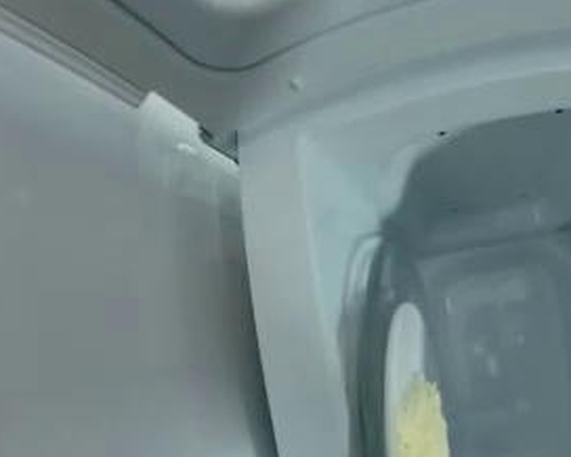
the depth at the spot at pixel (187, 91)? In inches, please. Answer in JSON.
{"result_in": 4.3}
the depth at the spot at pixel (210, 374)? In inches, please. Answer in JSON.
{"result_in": 4.7}
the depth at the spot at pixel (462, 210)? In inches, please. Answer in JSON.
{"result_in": 9.4}
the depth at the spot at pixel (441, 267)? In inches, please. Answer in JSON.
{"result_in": 11.9}
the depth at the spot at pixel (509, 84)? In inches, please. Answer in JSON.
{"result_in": 3.6}
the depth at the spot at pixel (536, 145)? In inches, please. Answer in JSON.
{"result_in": 5.5}
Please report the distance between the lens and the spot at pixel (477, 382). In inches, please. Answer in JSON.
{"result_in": 10.3}
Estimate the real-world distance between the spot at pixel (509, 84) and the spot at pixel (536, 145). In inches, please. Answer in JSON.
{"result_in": 2.9}
